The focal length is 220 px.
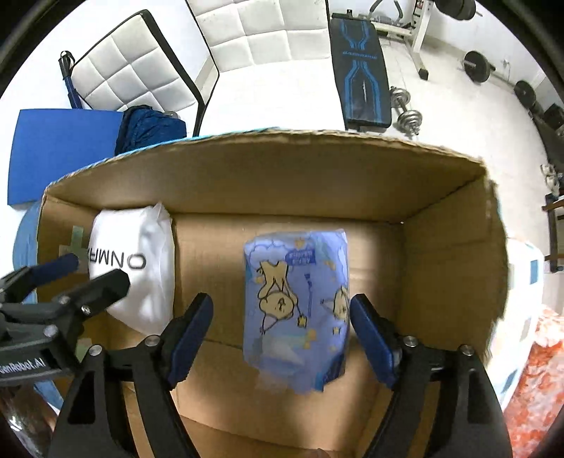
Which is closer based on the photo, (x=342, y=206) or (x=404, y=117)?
(x=342, y=206)

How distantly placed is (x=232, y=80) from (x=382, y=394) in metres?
0.862

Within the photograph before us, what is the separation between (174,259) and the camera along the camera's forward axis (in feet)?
0.631

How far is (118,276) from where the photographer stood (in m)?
0.100

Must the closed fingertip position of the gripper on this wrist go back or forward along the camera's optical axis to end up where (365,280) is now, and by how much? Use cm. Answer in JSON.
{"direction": "forward", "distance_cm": 3.1}

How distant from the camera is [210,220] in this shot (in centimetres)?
18.8

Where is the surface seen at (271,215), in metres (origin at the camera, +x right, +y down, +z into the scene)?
(-0.007, -0.020, 0.178)

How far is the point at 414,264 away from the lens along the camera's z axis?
13.4cm

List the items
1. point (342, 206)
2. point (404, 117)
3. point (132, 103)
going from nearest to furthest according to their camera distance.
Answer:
point (342, 206) < point (132, 103) < point (404, 117)

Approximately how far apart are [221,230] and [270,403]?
170mm

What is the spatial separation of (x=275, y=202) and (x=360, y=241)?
0.074m

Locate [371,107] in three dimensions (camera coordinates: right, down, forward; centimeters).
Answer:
(43.1, -62.2, 82.5)

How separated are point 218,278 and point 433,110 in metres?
1.434

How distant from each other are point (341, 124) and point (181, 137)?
0.481 metres

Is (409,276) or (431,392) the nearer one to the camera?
(431,392)

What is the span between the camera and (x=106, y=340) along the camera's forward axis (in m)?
0.199

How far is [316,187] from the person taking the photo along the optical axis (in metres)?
0.109

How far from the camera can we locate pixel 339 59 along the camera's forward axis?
0.818 metres

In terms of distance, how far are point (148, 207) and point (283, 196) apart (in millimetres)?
107

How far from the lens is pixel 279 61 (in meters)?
0.564

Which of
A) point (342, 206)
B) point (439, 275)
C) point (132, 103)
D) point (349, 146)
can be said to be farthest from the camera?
point (132, 103)

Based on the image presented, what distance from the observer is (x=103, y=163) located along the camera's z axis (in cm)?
8.3

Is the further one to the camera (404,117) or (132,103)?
(404,117)

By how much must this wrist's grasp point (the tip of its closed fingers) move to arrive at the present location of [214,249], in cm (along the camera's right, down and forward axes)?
(-6.0, -2.8, 5.7)

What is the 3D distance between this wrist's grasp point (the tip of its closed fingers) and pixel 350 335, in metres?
0.075

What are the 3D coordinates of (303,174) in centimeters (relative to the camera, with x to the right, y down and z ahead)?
(1.0, -2.9, 9.4)

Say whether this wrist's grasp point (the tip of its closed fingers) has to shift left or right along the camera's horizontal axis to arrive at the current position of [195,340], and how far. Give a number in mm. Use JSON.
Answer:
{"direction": "left", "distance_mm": 39}
